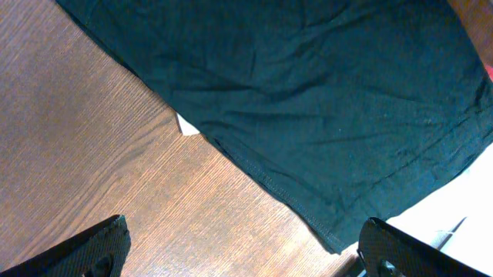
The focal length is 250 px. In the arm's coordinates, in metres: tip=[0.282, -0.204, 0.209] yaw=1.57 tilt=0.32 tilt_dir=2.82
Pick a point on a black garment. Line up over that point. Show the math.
Black garment: at (333, 88)
Where the gripper would land: (227, 144)
Error right in the image ≈ 0.130 m
Error up in the image ≈ 0.068 m
Image right, in the arm's axes = (cos(yaw), sin(yaw)) = (cos(1.57), sin(1.57)) = (0.001, 1.000)
Image up, in the arm's axes = (-sin(yaw), cos(yaw)) = (-1.000, 0.001)
Move = error right · image right + error up · image up = 0.130 · (0.001, 1.000) + 0.068 · (-1.000, 0.001) = (-0.068, 0.130) m
New position = tip + move = (0.282, -0.204) + (-0.068, 0.130) = (0.214, -0.074) m
Length of the move = √((-0.068)² + 0.130²) = 0.147 m
Lined up before moving (within 0.02 m)? 0.147 ≥ 0.02, so no
